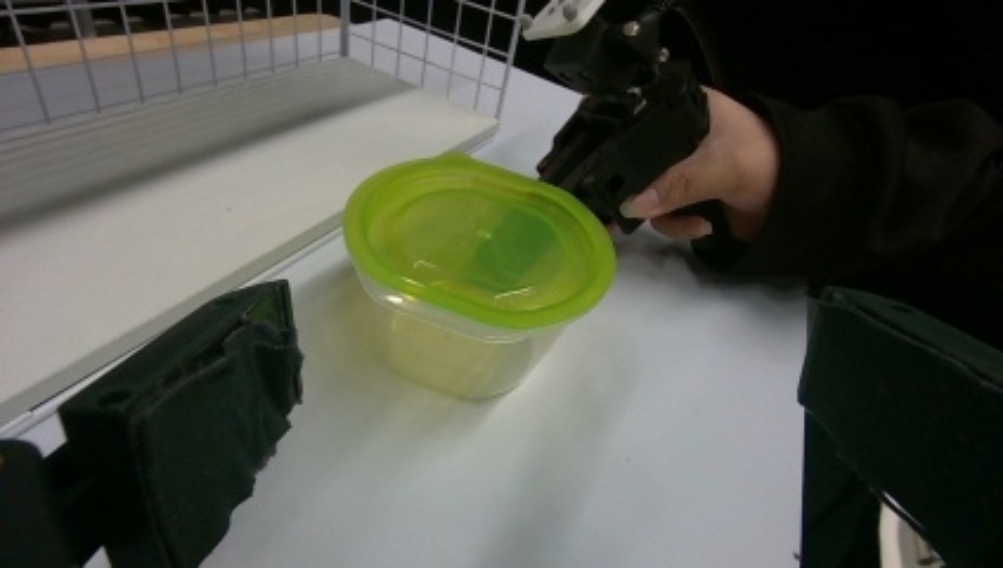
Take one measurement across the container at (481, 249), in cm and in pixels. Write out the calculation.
Actual span: about 9.8 cm
Edges: (379, 346), (537, 183)
Span in the image = sqrt((537 - 379)^2 + (346 - 183)^2) = 227 px
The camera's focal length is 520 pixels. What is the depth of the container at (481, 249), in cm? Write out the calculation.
Distance = focal length * actual span / span in the image = 520 * 9.8 / 227 = 22.4 cm
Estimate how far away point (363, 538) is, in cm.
16.2
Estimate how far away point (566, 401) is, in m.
0.22
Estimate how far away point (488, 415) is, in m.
0.21
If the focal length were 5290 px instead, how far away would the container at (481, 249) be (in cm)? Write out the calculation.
Distance = focal length * actual span / span in the image = 5290 * 9.8 / 227 = 228.4 cm
